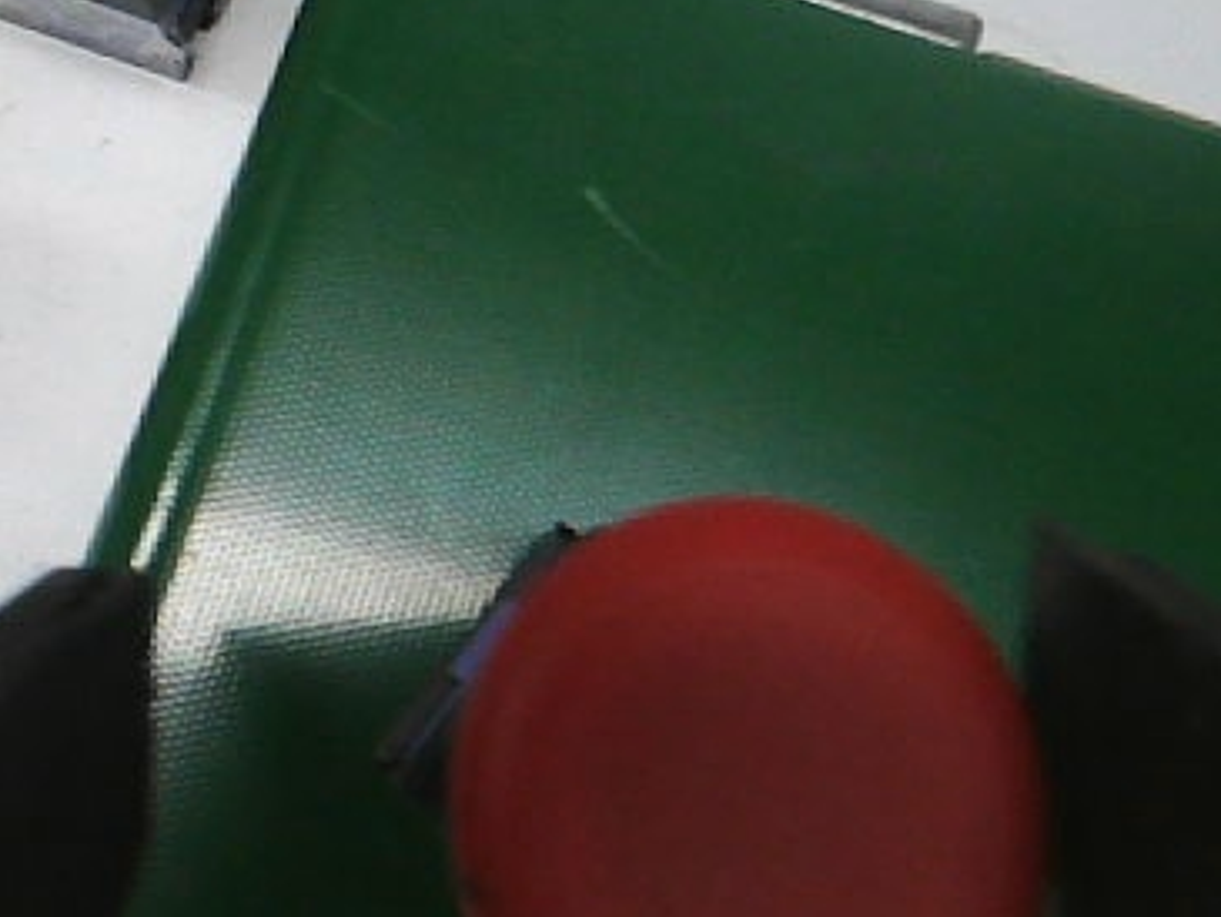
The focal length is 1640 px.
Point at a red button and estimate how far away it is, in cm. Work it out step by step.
Location: (754, 804)
Edges: (453, 826), (1042, 826)
Apparent span = 1042 - 453 = 589 px
Actual span ~ 4.0 cm
Depth = focal length * actual span / apparent span = 1640 * 4.0 / 589 = 11.1 cm
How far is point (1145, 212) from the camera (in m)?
0.20
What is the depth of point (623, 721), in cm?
10.9
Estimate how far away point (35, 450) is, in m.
0.25
